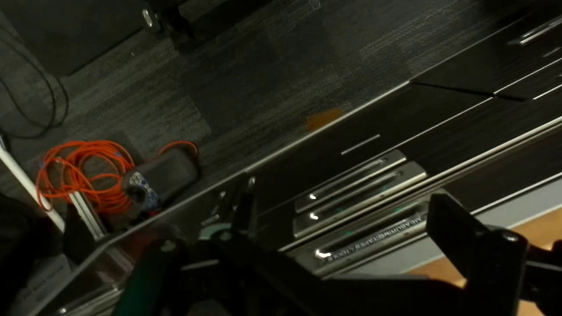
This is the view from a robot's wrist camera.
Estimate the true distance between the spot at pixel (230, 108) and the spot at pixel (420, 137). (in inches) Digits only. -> 30.7
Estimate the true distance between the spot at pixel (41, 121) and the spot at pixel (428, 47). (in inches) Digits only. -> 56.1
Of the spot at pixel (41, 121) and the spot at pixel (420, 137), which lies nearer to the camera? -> spot at pixel (420, 137)
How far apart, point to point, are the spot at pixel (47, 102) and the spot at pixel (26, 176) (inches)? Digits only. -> 12.6
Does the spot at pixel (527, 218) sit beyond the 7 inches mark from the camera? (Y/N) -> Y.
